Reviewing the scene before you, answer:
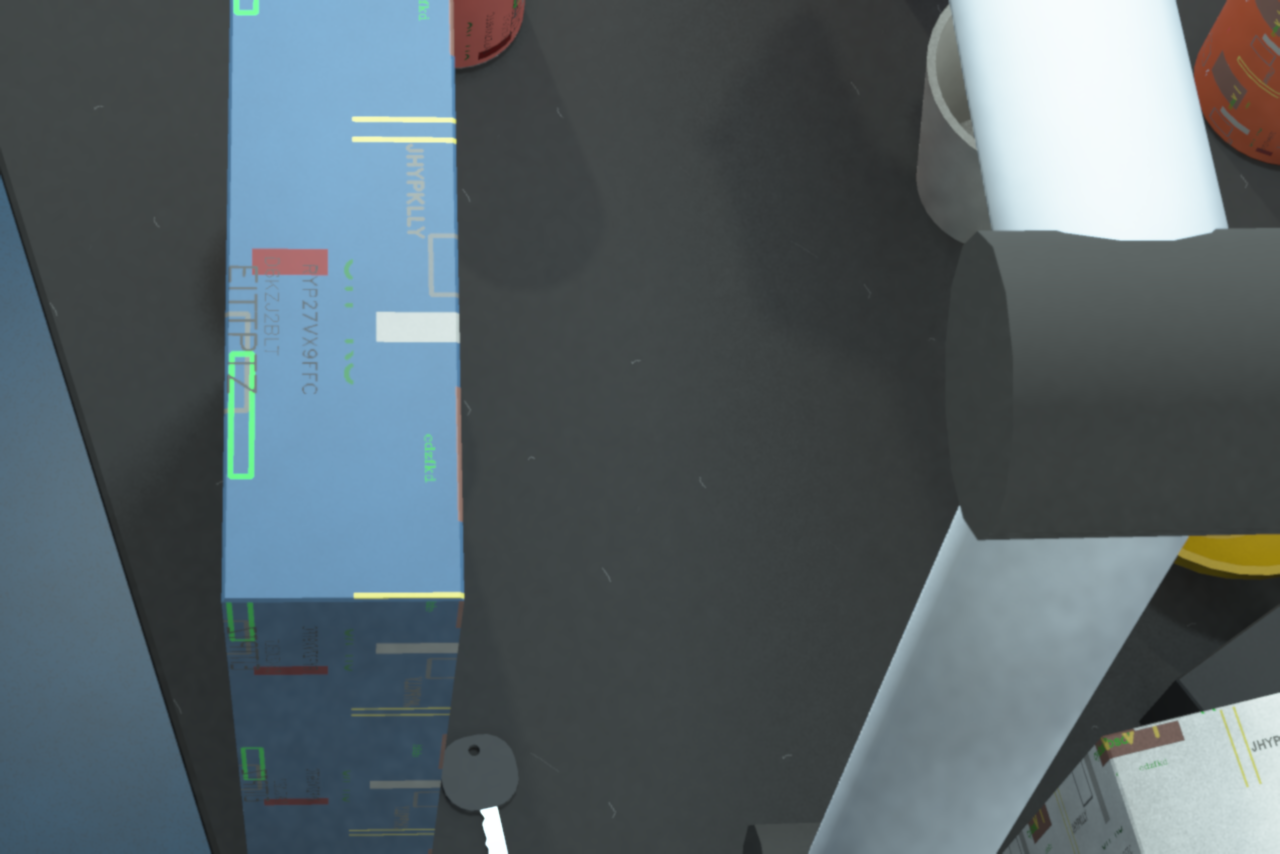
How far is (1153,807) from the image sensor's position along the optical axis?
0.853 m

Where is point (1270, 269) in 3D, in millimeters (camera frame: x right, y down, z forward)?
(107, -27, 503)

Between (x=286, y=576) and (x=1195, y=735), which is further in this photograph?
(x=1195, y=735)

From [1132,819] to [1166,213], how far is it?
373 millimetres

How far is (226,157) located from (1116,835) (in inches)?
16.49

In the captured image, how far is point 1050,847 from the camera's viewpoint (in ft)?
3.061

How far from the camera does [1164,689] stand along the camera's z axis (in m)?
1.036

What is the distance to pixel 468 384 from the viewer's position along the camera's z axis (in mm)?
1054

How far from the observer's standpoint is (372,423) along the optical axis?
70.4cm

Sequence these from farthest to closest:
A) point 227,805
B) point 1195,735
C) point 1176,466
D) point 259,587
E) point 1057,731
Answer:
point 227,805, point 1195,735, point 259,587, point 1057,731, point 1176,466

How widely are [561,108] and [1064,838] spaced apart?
1.131 ft

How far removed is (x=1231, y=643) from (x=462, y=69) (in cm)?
35.1

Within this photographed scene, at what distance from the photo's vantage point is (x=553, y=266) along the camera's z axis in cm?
107.4

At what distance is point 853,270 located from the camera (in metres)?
1.085

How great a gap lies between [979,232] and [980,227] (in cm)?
56.5

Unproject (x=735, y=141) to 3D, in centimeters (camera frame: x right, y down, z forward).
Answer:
(3.5, -10.6, 110.1)

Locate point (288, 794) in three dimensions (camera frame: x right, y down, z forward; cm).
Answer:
(-9.9, 10.4, 84.1)

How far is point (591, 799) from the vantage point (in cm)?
100.1

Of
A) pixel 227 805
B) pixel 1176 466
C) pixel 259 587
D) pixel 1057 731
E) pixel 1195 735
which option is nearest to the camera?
pixel 1176 466

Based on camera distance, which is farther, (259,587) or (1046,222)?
(259,587)

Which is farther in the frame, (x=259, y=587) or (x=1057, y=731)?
(x=259, y=587)

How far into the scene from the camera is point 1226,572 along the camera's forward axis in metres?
1.011

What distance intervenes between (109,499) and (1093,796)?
0.359 metres
